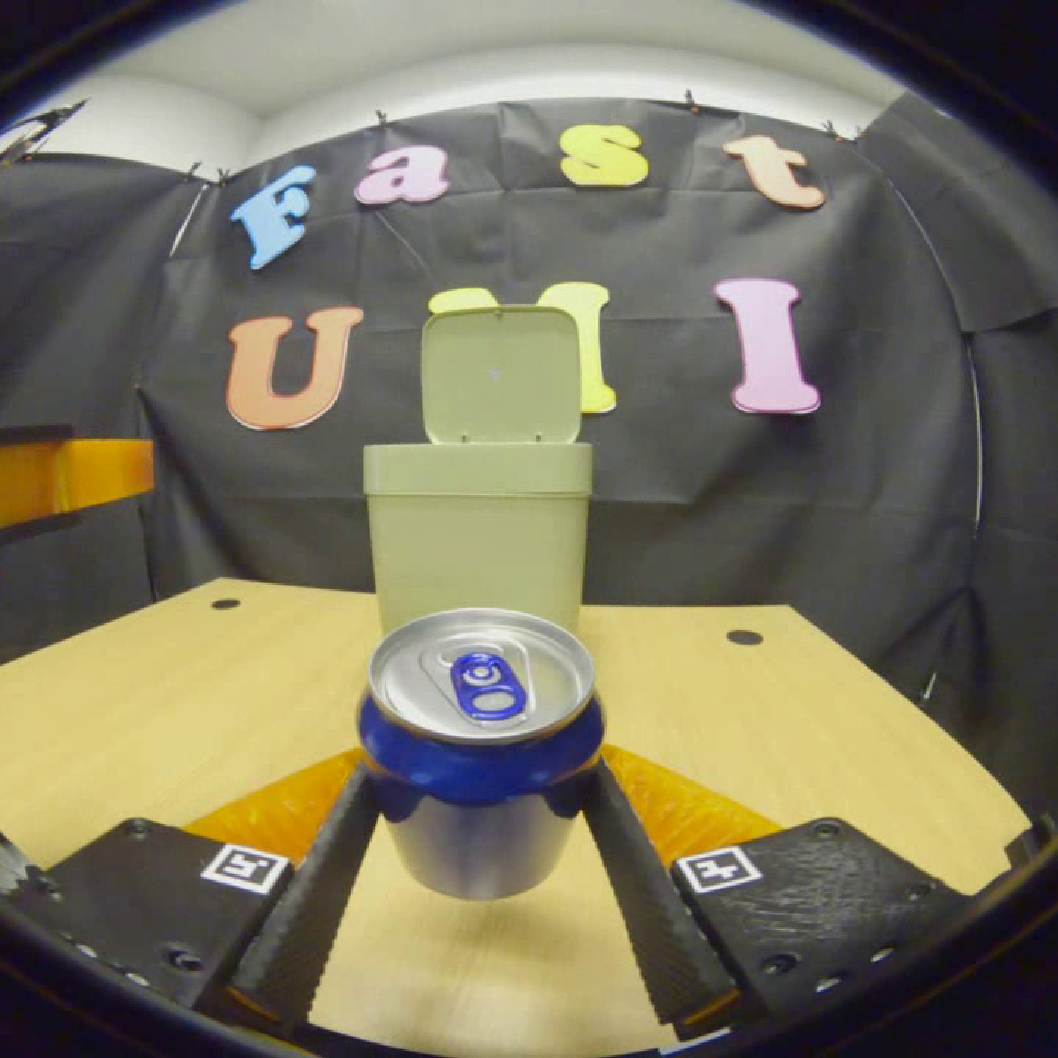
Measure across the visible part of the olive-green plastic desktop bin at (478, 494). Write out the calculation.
Physical size: about 18.9 cm
Opposite edges: (363, 469), (591, 467)
Size in pixels = sqrt((591 - 363)^2 + (469 - 467)^2) = 228 px
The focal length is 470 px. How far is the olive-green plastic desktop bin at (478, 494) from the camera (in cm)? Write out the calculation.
Depth = focal length * physical size / size in pixels = 470 * 18.9 / 228 = 39.0 cm
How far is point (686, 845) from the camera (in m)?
0.07
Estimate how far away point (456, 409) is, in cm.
55.0
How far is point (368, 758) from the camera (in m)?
0.10
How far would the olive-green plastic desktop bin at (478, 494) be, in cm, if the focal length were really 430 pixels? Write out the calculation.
Depth = focal length * physical size / size in pixels = 430 * 18.9 / 228 = 35.6 cm
